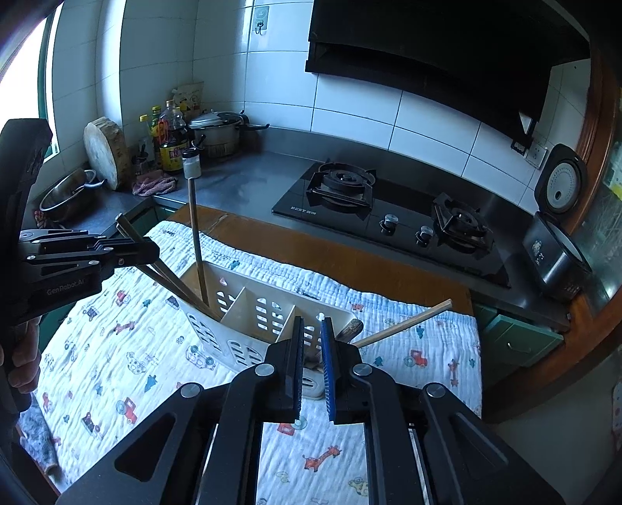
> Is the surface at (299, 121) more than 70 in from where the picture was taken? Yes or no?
no
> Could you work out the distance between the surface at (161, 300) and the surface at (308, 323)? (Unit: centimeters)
29.2 cm
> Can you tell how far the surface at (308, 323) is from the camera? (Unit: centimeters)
25.9 cm
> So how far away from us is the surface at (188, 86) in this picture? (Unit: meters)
0.824 m
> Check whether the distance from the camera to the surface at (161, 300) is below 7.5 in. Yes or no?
no
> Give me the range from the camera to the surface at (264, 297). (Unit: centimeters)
26.4 cm
